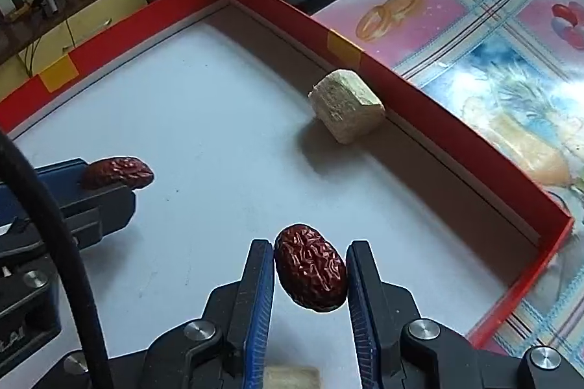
Please work out how wide the red date at (x=311, y=270) is. Use inches.
=> Maybe 0.8 in.
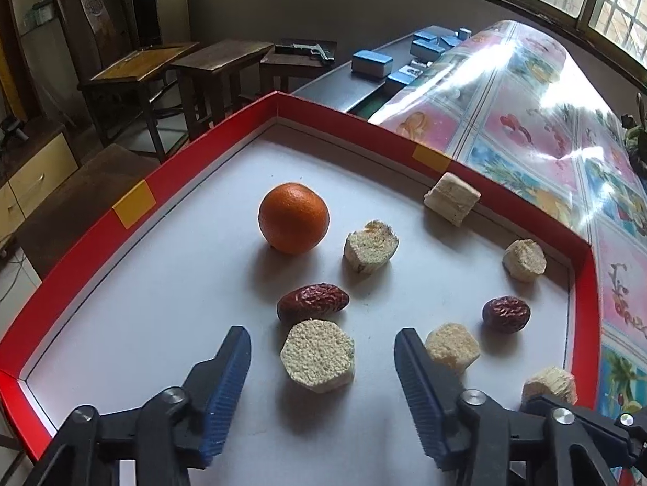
Please work out how wide the hexagonal beige chunk at (x=318, y=354) is. Use inches.
=> Maybe 1.1 in.
